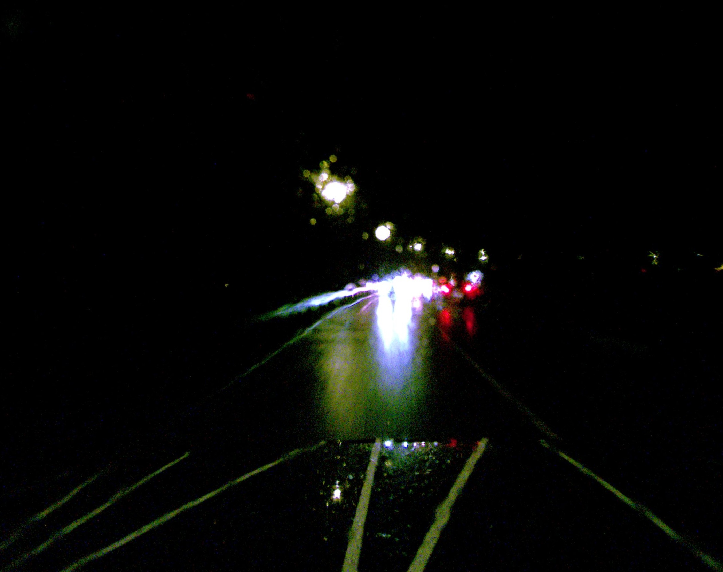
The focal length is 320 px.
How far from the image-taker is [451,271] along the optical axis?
15732 millimetres

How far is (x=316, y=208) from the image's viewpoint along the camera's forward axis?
17740 mm

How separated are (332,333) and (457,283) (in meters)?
8.31

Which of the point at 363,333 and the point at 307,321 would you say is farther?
the point at 307,321

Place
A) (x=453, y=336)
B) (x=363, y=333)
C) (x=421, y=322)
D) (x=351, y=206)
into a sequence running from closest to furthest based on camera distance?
1. (x=453, y=336)
2. (x=363, y=333)
3. (x=421, y=322)
4. (x=351, y=206)

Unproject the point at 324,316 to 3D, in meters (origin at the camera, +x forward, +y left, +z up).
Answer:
(13.65, 1.58, -1.30)

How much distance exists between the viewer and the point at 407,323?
11180mm

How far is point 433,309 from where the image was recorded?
51.6 feet

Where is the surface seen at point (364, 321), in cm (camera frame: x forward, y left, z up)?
(1204, -14, -136)

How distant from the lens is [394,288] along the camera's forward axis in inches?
1098

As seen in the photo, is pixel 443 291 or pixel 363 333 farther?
pixel 443 291

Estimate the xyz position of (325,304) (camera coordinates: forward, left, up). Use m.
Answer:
(16.31, 1.83, -0.95)

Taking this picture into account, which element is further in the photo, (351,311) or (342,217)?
(342,217)

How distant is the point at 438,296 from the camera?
52.6ft

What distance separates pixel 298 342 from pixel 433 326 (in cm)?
440

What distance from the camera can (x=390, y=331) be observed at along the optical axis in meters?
9.64

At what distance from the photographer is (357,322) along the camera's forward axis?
1163 cm

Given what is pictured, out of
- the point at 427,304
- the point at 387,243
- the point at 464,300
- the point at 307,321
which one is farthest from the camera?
the point at 387,243

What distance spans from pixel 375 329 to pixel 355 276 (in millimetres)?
48555

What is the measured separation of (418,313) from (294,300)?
16.0 m

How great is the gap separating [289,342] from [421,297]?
1679 centimetres

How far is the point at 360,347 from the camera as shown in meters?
7.61

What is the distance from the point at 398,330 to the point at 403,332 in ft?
1.21
